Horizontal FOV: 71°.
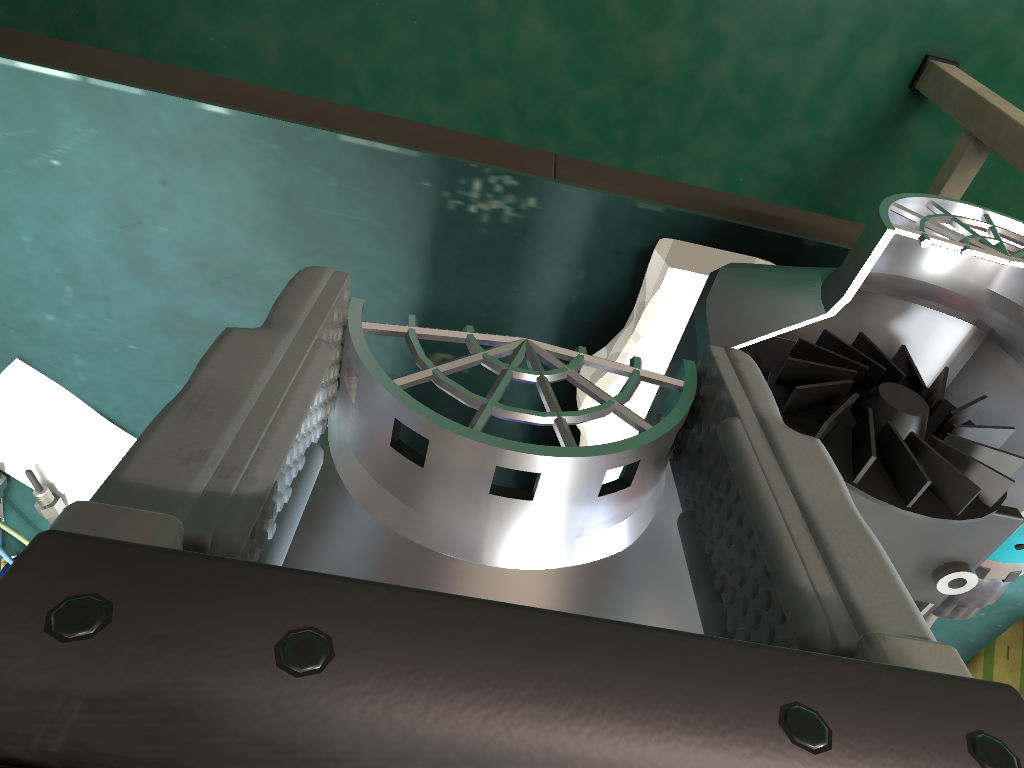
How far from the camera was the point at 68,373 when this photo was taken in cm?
34.7

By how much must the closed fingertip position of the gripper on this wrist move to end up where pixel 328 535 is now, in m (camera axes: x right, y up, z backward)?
(-0.037, -0.033, 0.014)

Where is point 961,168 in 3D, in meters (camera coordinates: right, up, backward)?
(0.570, 0.273, -0.915)

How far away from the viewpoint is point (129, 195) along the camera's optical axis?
0.940 ft

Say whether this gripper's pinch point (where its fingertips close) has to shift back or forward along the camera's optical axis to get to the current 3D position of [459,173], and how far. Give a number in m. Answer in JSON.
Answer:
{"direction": "forward", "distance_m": 0.120}

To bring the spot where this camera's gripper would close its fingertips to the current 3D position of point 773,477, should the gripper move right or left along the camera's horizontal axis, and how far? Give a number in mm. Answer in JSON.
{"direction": "right", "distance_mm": 39}

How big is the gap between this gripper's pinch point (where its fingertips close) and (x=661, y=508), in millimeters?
45

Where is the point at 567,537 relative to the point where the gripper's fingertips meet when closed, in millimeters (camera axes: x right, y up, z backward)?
(9, -33, 16)

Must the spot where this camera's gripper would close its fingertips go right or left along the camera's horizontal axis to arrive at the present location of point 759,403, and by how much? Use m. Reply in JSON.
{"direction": "right", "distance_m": 0.043}

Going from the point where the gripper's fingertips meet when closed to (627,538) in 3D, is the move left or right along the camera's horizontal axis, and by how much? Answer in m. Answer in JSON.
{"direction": "right", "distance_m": 0.022}

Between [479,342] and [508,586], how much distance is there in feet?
0.159

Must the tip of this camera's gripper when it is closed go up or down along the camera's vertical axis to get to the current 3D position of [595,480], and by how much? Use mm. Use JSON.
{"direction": "down", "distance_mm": 21}

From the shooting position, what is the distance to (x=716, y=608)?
0.118 m

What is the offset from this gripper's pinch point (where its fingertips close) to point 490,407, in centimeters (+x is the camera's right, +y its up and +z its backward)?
(-0.5, -0.8, 2.3)

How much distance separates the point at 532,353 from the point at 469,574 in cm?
4.5

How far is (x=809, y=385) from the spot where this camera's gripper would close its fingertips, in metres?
0.114

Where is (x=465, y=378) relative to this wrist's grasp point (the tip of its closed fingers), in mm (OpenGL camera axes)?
(-23, -1, -183)

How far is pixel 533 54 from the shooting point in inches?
41.09

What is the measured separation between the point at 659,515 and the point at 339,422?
71 mm

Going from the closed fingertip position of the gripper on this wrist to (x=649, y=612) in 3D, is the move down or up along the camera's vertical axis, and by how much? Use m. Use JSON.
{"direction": "down", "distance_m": 0.049}
